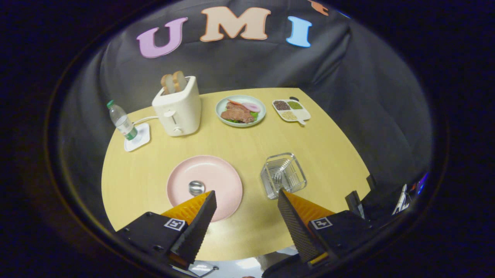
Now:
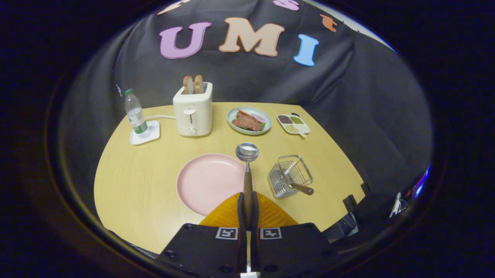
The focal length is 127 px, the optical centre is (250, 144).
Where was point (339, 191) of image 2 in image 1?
[341, 187]
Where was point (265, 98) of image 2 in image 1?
[260, 82]
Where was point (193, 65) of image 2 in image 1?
[178, 59]
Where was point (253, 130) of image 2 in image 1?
[243, 122]
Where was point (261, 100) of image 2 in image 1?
[255, 86]
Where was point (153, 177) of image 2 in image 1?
[148, 182]
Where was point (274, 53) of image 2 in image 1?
[264, 36]
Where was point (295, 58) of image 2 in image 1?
[288, 39]
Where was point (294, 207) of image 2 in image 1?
hidden
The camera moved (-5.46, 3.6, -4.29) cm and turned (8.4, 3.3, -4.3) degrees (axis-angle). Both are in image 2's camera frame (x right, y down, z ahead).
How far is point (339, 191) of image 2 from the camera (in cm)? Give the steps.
Match in image 1: (341, 187)
Lens distortion: too large to triangulate
Depth by eye: about 35.5 cm
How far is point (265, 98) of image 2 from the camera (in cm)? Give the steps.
Match in image 1: (260, 82)
Lens distortion: too large to triangulate
Depth by eye: about 78.4 cm
